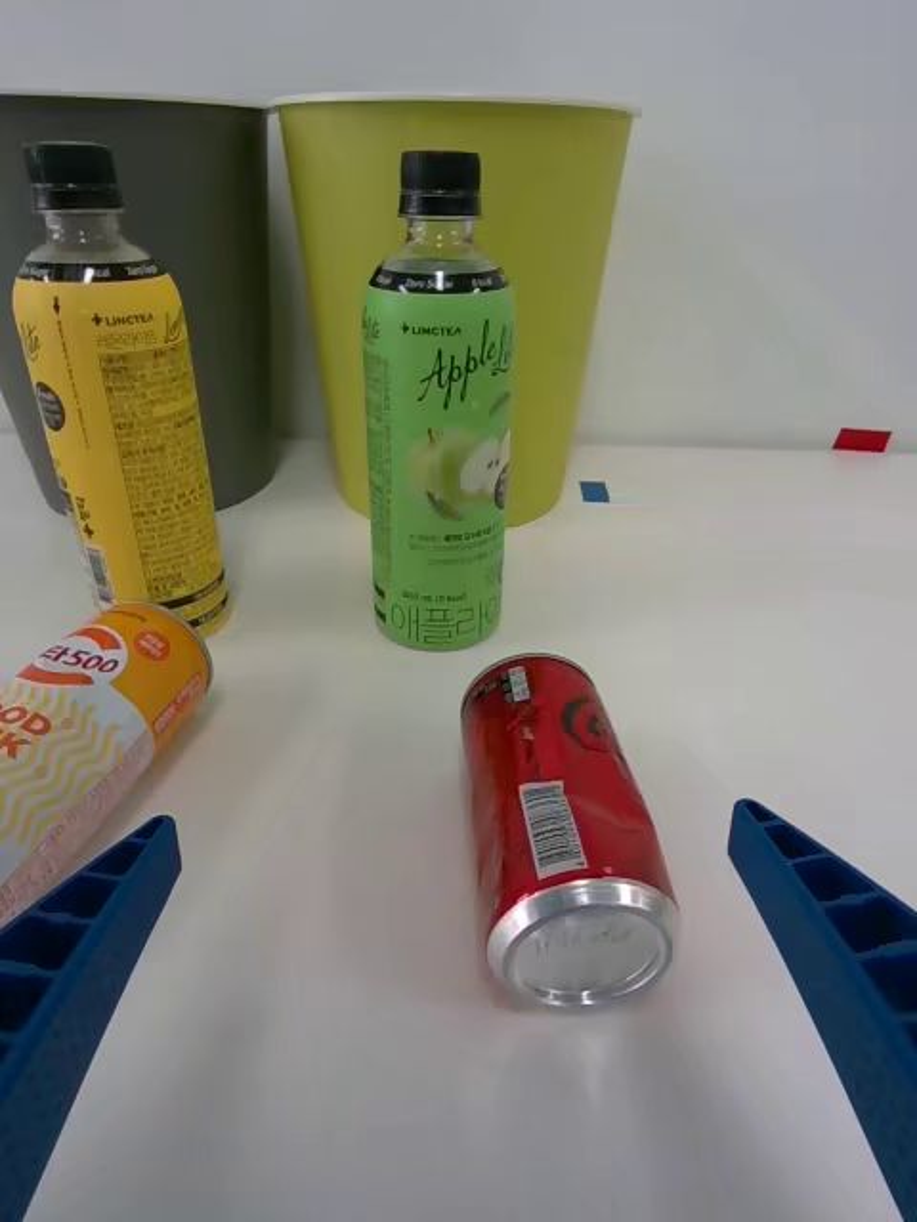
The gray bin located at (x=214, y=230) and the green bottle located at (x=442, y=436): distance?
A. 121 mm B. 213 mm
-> B
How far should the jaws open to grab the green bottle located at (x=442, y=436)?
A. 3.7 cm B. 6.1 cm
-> B
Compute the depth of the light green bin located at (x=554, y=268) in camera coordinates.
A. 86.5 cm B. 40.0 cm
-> B
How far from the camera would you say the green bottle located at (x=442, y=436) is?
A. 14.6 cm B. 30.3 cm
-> B
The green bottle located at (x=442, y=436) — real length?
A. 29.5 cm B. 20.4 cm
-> B
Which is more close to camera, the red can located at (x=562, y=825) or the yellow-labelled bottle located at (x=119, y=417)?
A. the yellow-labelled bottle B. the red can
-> B
